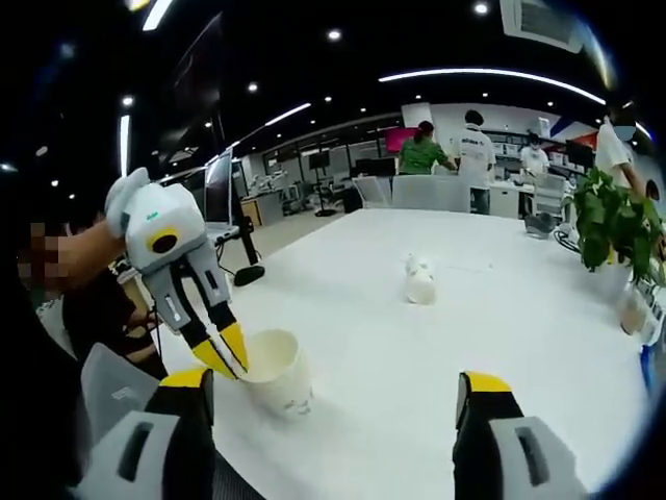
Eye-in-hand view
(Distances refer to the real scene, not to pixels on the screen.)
direct distance the spot at pixel (439,141)–the spot at pixel (215,415): 216.9 in
farthest of the spot at pixel (365,124) and the spot at pixel (338,397): the spot at pixel (365,124)
depth of the spot at pixel (182,239): 5.8 in
camera range to the spot at pixel (215,415): 8.9 in
